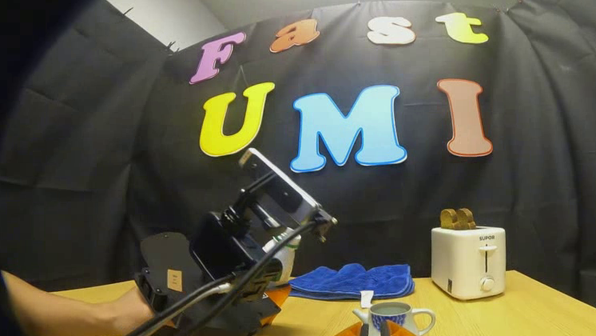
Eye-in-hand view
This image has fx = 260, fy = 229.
The spot at pixel (531, 257) is at a depth of 43 cm.
The spot at pixel (534, 311) appears at a camera distance of 20 cm.
Going straight from the spot at pixel (510, 73) to the spot at pixel (352, 159) covers 70 cm.
Going straight from the spot at pixel (498, 82) to the spot at pixel (322, 126) covers 65 cm.
Of the spot at pixel (208, 98) and the spot at pixel (352, 159), the one farther from the camera is the spot at pixel (208, 98).
